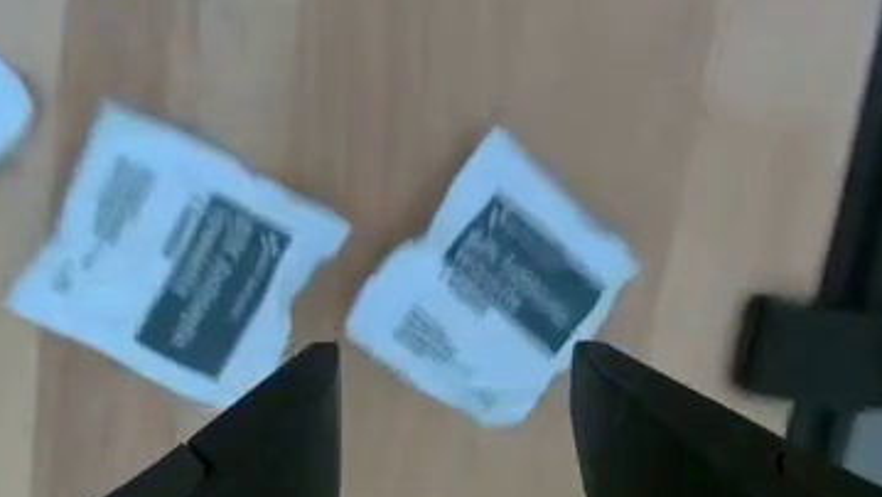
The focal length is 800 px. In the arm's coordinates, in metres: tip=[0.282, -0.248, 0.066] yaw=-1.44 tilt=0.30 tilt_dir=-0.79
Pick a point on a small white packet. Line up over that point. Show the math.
Small white packet: pixel (173, 266)
Where the gripper would land: (351, 266)
Offset right in the picture ≈ -0.038 m
Offset up in the picture ≈ 0.002 m
Picture right, in the arm's axes = (cos(yaw), sin(yaw)) = (cos(-1.44), sin(-1.44)) = (0.130, -0.991)
Picture up, in the arm's axes = (-sin(yaw), cos(yaw)) = (0.991, 0.130)
Move = offset right * picture right + offset up * picture up = -0.038 * (0.130, -0.991) + 0.002 * (0.991, 0.130) = (-0.003, 0.038) m
Target = tip + move = (0.282, -0.248) + (-0.003, 0.038) = (0.279, -0.210) m
Distance to move = sqrt((-0.003)^2 + 0.038^2) = 0.038 m
Lined up before the move (within 0.02 m)? 0.038 >= 0.02, so no
